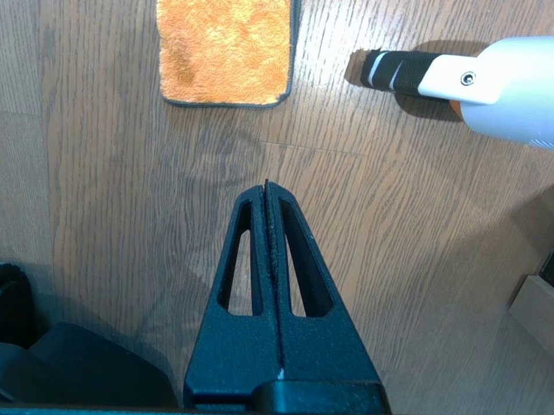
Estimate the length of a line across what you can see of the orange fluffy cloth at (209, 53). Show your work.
Physical size ≈ 13.9 cm
Edges: (159, 53), (293, 53)
Apparent size = 293 - 159 = 134 px
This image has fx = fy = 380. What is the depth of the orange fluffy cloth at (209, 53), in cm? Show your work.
Distance from the camera = focal length * physical size / apparent size = 380 * 13.9 / 134 = 39.4 cm
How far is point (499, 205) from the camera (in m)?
0.447
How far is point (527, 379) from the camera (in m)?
0.542
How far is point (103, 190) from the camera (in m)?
0.460
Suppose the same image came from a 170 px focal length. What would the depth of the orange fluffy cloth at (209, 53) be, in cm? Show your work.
Distance from the camera = focal length * physical size / apparent size = 170 * 13.9 / 134 = 17.6 cm
